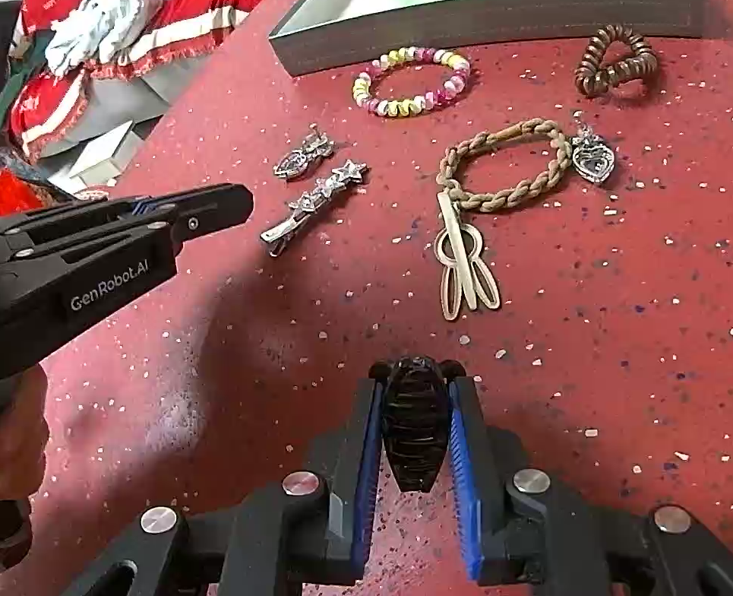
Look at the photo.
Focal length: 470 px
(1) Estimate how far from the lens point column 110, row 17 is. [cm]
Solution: 108.4 cm
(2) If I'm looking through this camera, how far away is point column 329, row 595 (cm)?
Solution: 13.3 cm
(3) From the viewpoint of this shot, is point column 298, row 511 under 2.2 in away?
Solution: no
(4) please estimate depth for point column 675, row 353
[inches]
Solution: 5.1 in
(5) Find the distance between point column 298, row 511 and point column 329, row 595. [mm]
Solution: 88 mm
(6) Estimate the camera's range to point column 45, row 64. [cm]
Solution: 163.2 cm
